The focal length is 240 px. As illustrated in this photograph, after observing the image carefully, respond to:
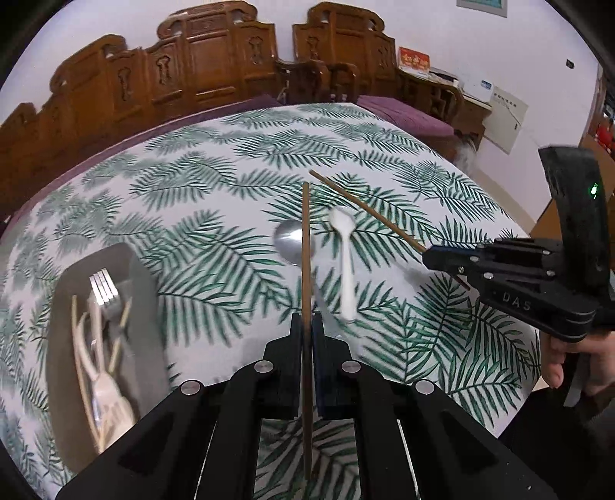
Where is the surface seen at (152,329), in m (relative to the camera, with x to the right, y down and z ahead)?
(-0.131, 0.057, 0.163)

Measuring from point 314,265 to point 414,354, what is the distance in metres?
0.128

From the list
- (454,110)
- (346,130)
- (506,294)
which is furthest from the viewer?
(454,110)

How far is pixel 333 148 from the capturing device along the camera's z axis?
39.9 cm

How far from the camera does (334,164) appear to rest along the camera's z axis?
360 mm

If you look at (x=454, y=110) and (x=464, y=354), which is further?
(x=454, y=110)

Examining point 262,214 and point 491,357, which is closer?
point 491,357

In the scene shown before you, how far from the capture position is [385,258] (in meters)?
0.245

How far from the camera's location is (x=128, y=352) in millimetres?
163

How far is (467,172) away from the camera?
53.89 inches

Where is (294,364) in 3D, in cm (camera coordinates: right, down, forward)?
(-0.5, 4.0, 8.6)

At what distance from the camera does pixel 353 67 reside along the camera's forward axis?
0.622 meters

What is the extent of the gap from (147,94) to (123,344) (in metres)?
1.253

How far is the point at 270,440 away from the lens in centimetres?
13.6

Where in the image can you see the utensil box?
[102,262]

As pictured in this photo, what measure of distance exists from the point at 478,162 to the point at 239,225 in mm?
1892

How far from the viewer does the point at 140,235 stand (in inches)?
10.08

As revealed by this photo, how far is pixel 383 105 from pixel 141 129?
124.2cm
